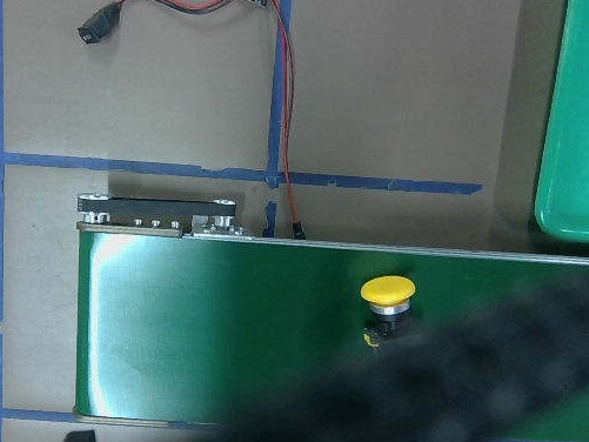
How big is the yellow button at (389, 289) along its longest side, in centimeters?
Roughly 3.9 centimeters.
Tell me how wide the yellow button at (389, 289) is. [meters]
Approximately 0.023 meters.
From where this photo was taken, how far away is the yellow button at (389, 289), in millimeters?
It's about 412 millimeters away.
